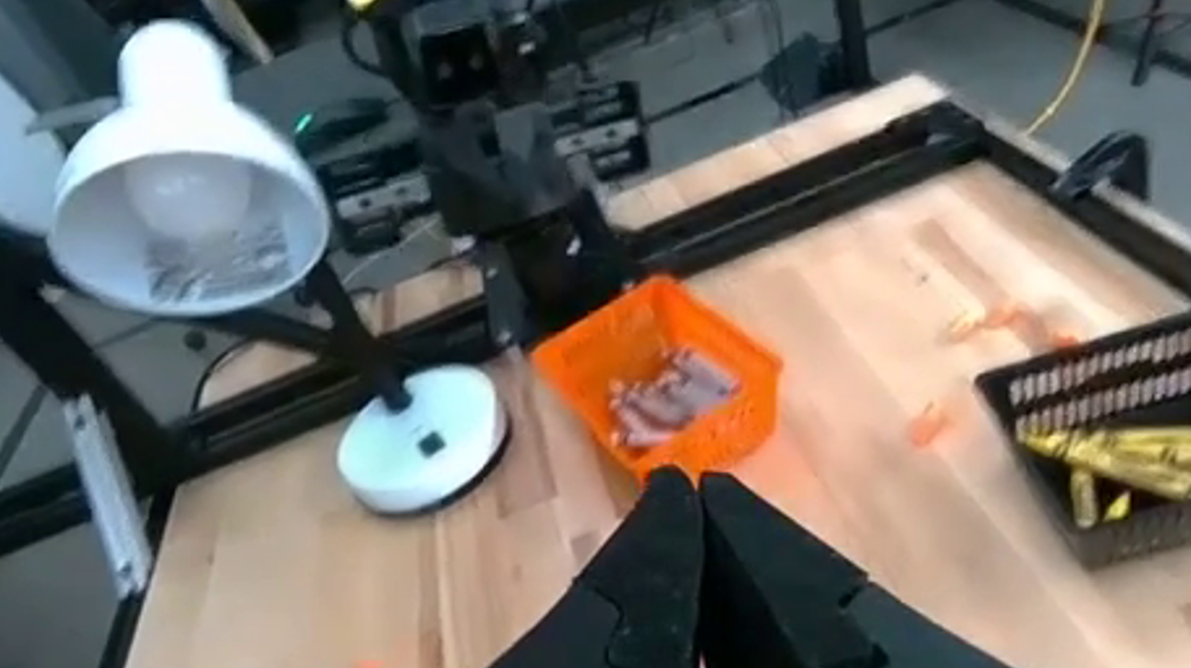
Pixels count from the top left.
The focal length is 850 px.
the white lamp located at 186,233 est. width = 12.7 cm
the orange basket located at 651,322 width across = 12.3 cm
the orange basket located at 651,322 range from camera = 61.6 cm
